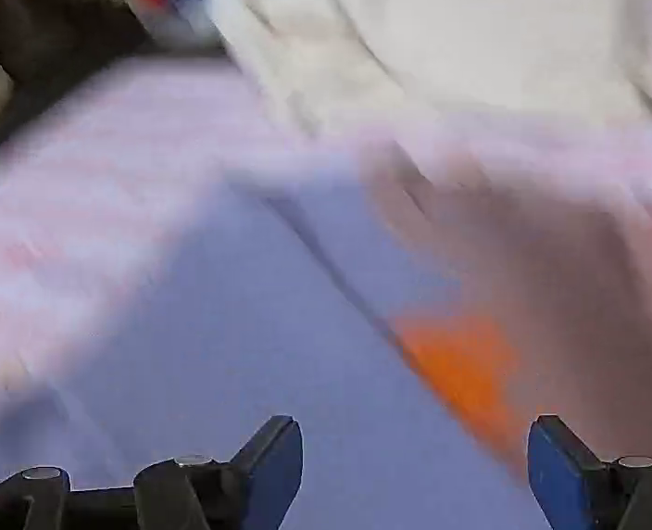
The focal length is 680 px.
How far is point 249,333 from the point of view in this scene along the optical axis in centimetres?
32.5

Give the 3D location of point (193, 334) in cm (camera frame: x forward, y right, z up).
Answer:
(33.5, -6.5, -3.3)

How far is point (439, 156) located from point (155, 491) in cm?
34.6

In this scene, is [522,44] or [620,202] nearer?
[620,202]

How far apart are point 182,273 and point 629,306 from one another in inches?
8.95

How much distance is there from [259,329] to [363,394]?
6.7 centimetres

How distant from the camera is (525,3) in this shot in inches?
15.73

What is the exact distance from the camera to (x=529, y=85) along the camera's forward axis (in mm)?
397

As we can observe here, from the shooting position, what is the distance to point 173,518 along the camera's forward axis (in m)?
0.080

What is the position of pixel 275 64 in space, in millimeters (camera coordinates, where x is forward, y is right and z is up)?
(501, -39, 149)

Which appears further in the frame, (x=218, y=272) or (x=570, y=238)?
(x=218, y=272)

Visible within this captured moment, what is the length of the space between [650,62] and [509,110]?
0.301 ft

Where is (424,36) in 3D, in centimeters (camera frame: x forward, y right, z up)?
(43.7, 6.3, 15.1)

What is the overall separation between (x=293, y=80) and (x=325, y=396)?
10.81 inches

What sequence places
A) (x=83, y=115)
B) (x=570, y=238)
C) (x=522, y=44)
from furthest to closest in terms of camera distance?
(x=83, y=115), (x=522, y=44), (x=570, y=238)

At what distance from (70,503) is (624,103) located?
369 mm

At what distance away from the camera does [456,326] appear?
0.296m

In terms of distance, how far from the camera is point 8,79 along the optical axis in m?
0.639

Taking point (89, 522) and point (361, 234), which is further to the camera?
point (361, 234)

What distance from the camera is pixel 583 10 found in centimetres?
37.5

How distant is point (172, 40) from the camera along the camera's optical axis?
72.1cm

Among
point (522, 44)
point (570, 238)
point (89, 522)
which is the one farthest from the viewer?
point (522, 44)

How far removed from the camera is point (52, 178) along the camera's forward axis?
21.67 inches
